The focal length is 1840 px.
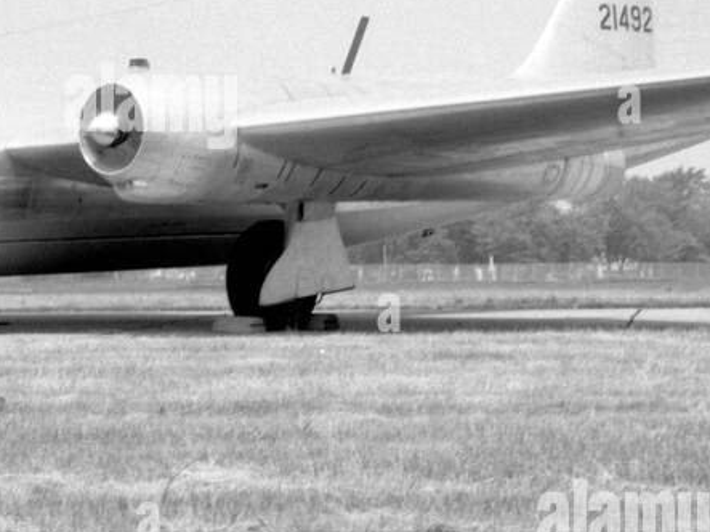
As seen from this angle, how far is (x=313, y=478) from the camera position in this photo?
8995 millimetres

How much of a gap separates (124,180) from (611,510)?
12632mm

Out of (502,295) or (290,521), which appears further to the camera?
(502,295)

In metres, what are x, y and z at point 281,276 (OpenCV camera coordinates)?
(-0.90, 0.13, 22.55)

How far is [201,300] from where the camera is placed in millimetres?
39608

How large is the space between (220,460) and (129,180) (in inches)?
434

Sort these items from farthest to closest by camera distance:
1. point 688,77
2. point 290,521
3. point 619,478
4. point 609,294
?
point 609,294 > point 688,77 > point 619,478 > point 290,521

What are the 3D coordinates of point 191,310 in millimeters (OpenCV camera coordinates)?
(-2912, 792, 32730)

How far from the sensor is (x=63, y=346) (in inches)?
711

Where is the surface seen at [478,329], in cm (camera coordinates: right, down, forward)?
(150, 77, 2291)

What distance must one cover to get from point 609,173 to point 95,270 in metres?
9.29

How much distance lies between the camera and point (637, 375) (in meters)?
14.9

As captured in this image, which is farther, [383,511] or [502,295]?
[502,295]

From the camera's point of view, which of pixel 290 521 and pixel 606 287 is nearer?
pixel 290 521

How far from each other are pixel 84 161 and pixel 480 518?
14.0 metres

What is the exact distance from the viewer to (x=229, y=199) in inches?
849

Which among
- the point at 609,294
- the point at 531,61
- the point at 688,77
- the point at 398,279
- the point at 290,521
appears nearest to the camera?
the point at 290,521

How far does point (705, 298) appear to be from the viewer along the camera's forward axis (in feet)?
125

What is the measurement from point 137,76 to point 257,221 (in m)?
4.58

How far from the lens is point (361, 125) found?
20.9 metres

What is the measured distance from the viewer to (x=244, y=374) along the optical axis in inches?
590

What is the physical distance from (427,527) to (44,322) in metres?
18.4

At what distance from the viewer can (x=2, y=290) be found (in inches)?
1997
